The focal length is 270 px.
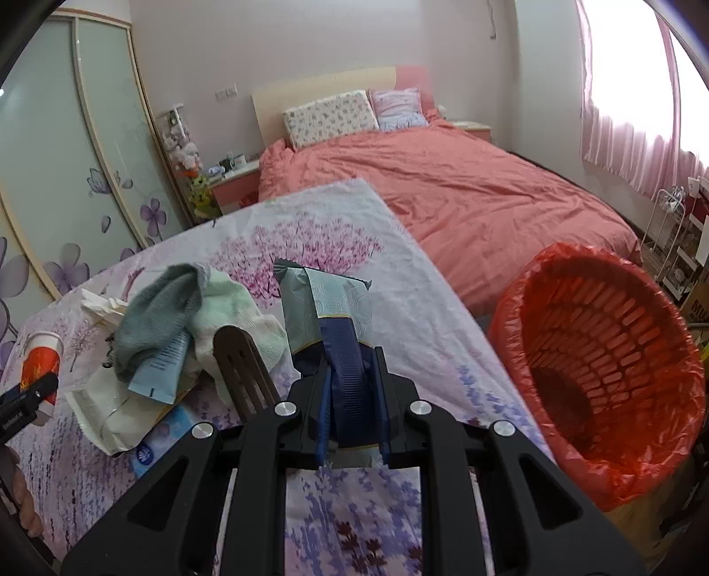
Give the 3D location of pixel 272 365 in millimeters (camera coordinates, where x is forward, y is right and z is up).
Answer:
(190, -60, -56)

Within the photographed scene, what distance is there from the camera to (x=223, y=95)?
1.57 meters

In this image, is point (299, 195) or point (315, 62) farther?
point (315, 62)

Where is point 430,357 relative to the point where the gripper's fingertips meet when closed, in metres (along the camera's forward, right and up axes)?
(0.051, 0.051, -0.011)

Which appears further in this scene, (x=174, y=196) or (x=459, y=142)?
(x=174, y=196)

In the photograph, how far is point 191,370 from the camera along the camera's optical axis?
0.17m

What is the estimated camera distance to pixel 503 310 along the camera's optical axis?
21.7 cm

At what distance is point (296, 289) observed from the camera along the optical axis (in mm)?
136

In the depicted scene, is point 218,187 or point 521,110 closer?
point 218,187

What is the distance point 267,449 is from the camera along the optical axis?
0.06 metres

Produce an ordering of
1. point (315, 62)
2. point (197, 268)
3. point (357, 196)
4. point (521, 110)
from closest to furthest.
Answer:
1. point (197, 268)
2. point (357, 196)
3. point (315, 62)
4. point (521, 110)

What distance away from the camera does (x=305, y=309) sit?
0.424ft

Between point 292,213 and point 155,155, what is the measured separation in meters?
2.14

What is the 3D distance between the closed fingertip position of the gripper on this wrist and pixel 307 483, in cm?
8.4

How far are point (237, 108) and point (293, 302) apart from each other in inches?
90.36

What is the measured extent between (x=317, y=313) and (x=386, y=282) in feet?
0.43

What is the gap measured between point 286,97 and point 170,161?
3.448 feet

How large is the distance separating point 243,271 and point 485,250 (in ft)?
1.91

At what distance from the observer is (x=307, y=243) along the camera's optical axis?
31.8 centimetres

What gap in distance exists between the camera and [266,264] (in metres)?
0.30

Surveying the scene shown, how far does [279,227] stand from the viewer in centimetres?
36.2

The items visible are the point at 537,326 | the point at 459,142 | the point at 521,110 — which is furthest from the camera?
the point at 521,110

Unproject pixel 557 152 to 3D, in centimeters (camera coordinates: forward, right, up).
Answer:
(186.7, 197.8, 132.8)

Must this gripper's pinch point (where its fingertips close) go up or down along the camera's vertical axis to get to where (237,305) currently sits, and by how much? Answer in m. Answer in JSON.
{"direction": "up", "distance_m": 0.023}

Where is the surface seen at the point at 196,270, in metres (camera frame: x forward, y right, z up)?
(0.174, -0.114, 0.013)

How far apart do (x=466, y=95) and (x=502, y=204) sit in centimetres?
208.1

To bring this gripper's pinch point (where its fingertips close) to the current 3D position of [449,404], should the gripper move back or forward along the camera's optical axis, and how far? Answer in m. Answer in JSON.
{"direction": "forward", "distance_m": 0.024}
